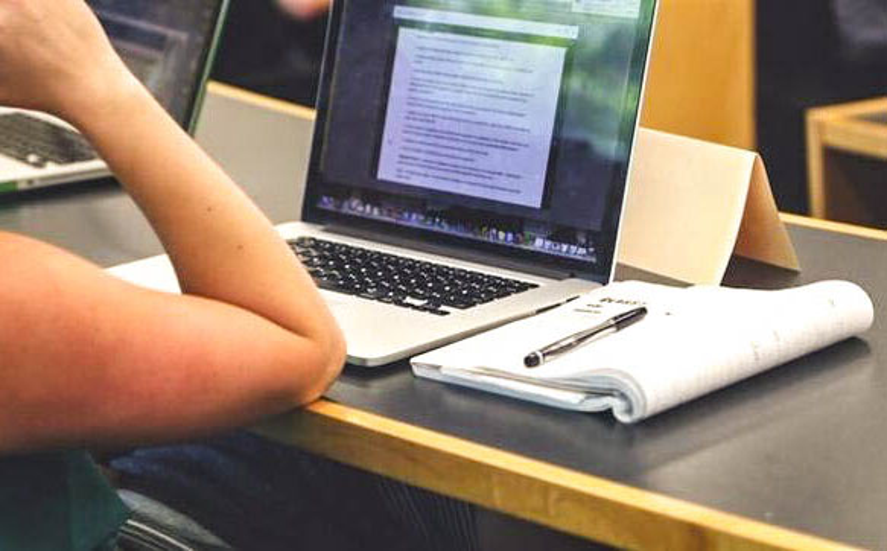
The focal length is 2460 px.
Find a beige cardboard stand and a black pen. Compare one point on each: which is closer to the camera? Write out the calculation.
Beige cardboard stand: pixel (699, 210), depth ≈ 203.2 cm
Black pen: pixel (583, 337), depth ≈ 177.9 cm
Depths: 177.9 < 203.2
Answer: black pen
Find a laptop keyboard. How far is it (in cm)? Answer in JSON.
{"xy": [399, 277], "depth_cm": 198.5}
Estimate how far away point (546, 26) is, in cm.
202.9
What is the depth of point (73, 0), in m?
1.687
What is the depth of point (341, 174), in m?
2.138
